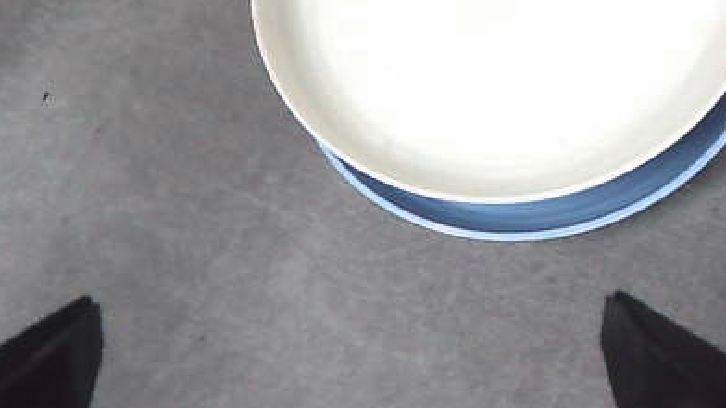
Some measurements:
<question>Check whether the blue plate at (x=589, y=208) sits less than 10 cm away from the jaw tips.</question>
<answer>no</answer>
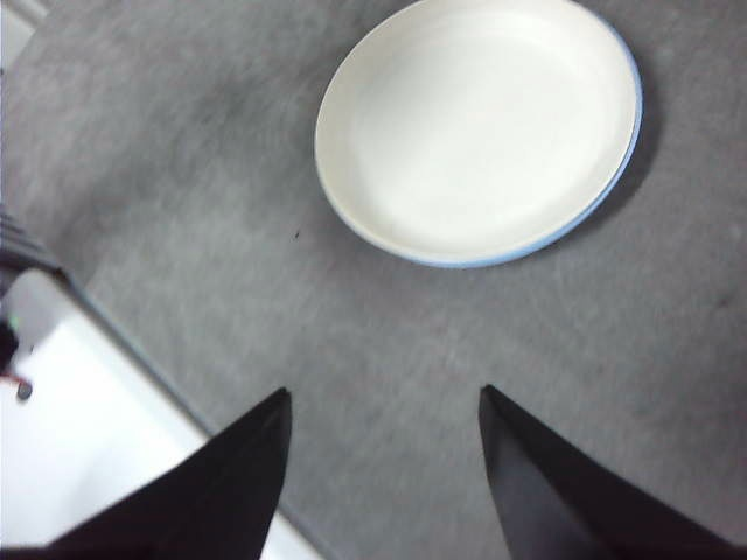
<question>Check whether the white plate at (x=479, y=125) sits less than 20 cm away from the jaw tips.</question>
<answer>no</answer>
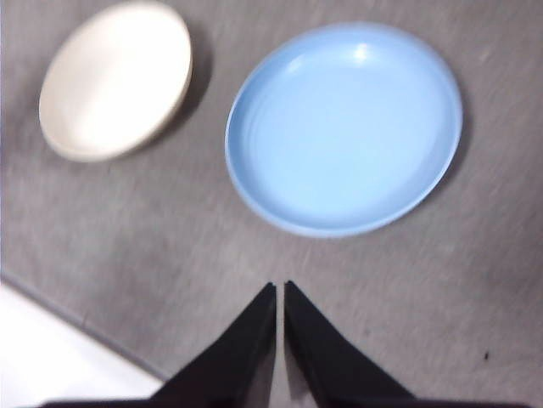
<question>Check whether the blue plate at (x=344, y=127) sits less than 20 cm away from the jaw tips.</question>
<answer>no</answer>
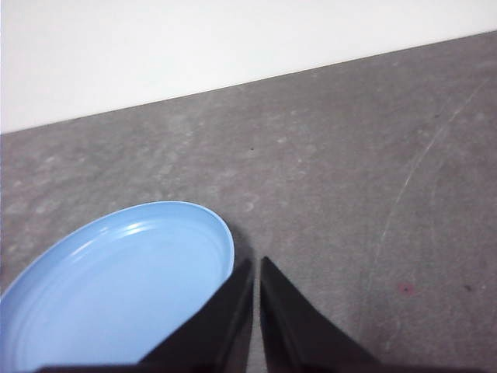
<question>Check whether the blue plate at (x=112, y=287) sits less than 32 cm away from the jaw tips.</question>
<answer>yes</answer>
